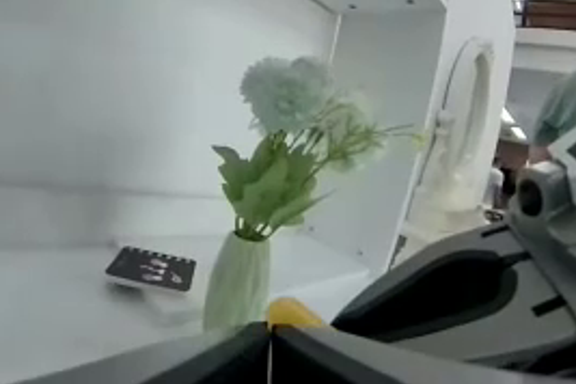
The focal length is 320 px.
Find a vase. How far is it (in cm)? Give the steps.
Position in the image: (238, 285)
Opposite edges: (211, 280), (266, 288)
Apparent size = √((266 − 211)² + (288 − 280)²) = 56 px
Real size ≈ 4.8 cm
Distance from the camera = focal length × real size / apparent size = 320 × 4.8 / 56 = 27.4 cm
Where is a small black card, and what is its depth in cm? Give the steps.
Position in the image: (143, 268)
Opposite edges: (112, 263), (193, 279)
Apparent size = √((193 − 112)² + (279 − 263)²) = 83 px
Real size ≈ 10.0 cm
Distance from the camera = focal length × real size / apparent size = 320 × 10.0 / 83 = 38.6 cm
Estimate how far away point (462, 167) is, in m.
1.395
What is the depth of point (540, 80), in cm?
333.8
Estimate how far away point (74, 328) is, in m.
0.266
